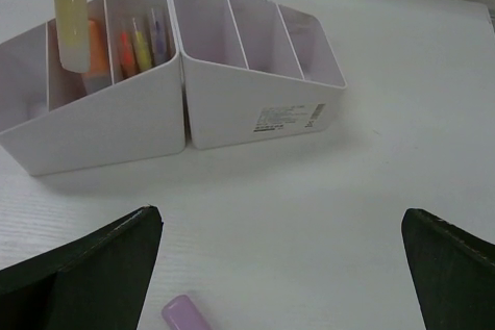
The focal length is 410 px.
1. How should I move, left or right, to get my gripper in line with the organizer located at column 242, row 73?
left
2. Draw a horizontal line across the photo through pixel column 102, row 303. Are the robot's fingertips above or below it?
above
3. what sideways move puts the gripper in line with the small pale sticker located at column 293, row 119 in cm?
right by 1.2
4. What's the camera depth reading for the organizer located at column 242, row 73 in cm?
31.0
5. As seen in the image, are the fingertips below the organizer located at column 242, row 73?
yes
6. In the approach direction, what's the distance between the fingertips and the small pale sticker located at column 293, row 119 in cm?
20.3
